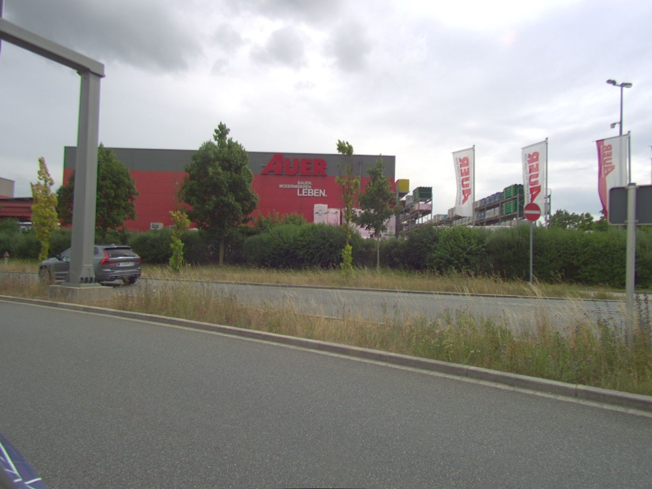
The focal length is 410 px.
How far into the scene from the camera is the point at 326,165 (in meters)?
42.9

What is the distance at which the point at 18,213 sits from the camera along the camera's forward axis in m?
47.7

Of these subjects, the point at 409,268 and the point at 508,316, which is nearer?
the point at 508,316

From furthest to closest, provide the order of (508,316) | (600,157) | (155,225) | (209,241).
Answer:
(155,225), (209,241), (600,157), (508,316)

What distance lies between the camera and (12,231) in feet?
123

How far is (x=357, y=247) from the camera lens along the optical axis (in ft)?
81.9

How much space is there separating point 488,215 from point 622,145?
15.5 meters

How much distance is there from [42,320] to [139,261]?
6.81m

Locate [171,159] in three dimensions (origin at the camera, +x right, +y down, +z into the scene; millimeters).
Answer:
(-16305, -8684, 42810)

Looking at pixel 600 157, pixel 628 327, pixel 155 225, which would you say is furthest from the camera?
pixel 155 225

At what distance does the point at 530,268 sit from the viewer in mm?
18314

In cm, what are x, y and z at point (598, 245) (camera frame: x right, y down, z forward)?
(1100, 6, 1654)

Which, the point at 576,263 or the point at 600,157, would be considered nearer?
the point at 576,263

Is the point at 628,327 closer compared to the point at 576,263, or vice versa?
the point at 628,327

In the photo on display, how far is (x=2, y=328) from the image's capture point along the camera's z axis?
7.45 metres

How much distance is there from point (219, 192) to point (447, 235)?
48.7 feet

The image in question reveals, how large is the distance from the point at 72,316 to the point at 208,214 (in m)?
19.1

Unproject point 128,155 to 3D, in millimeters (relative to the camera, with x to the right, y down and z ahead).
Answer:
(-20829, -9139, 42796)

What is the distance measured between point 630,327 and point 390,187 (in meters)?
18.5

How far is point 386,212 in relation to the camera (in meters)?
22.1

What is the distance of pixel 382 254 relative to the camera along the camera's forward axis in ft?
81.5

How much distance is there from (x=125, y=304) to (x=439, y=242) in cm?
1489

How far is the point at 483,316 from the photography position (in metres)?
9.01
